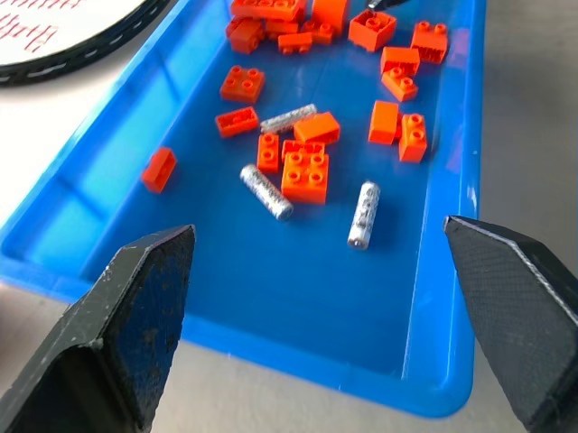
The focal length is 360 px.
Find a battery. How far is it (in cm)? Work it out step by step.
Location: (277, 205)
Edge pixels: (243, 168), (288, 216)
Size in the image = √((288 - 243)² + (216 - 168)²) = 66 px
True size ≈ 4.7 cm
Depth = focal length × true size / size in the image = 360 × 4.7 / 66 = 25.6 cm
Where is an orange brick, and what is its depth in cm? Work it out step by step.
Location: (305, 170)
Edge pixels: (303, 202), (306, 155)
Size in the image = √((306 - 303)² + (202 - 155)²) = 47 px
True size ≈ 3.3 cm
Depth = focal length × true size / size in the image = 360 × 3.3 / 47 = 25.3 cm
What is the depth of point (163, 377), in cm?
7.6
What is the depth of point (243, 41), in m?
0.32
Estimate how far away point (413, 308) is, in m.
0.21
